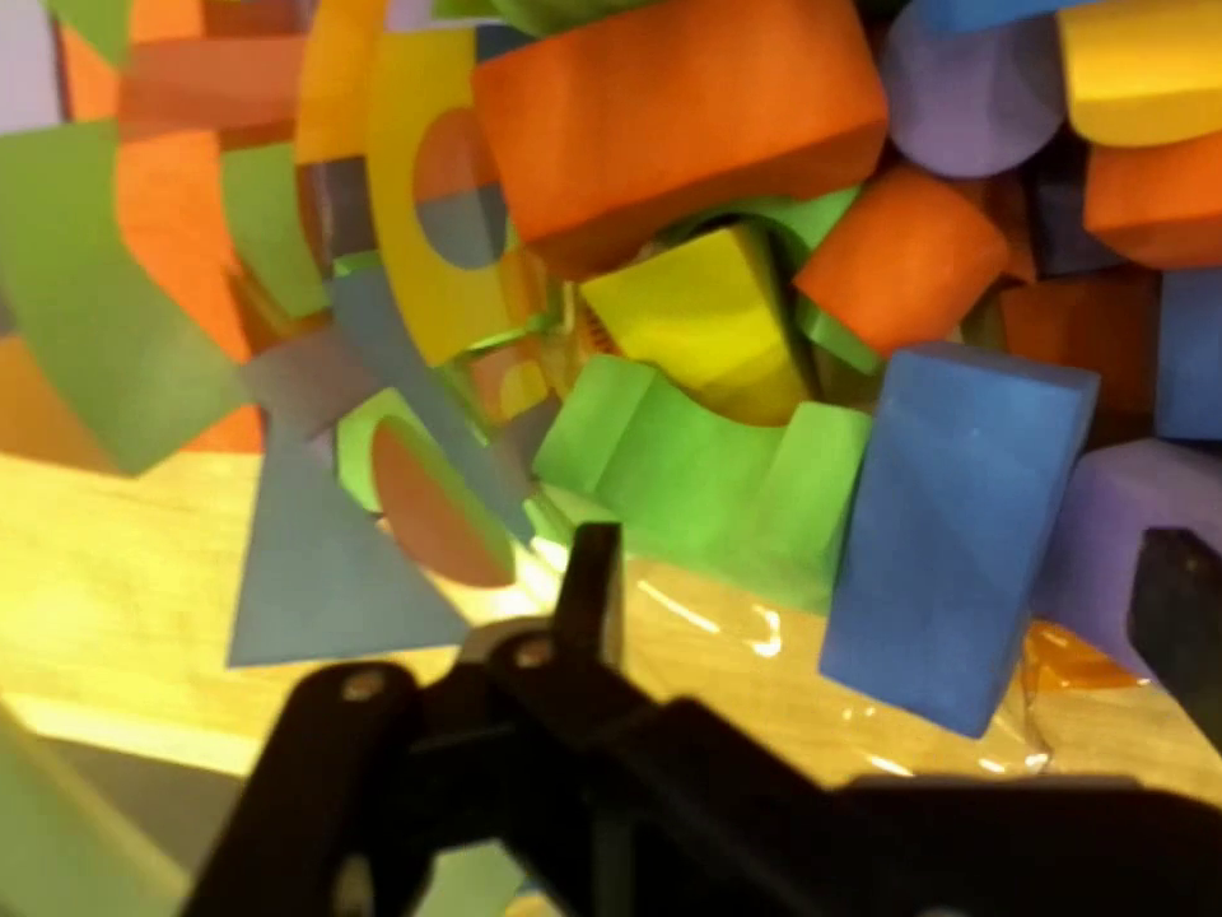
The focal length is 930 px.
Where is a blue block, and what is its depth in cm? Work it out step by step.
Position in the image: (983, 412)
Endpoints: (853, 508), (1042, 557)
Apparent span = sqrt((1042 - 853)**2 + (557 - 508)**2) = 195 px
Actual span ~ 3.8 cm
Distance = focal length * actual span / apparent span = 930 * 3.8 / 195 = 18.1 cm
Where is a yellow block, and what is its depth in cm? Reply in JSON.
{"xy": [1181, 65], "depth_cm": 15.8}
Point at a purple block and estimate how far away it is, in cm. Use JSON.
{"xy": [971, 84], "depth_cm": 17.9}
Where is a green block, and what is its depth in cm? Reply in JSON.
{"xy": [723, 492], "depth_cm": 22.6}
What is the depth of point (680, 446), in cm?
22.7
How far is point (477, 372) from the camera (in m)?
0.218
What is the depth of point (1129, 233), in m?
0.186
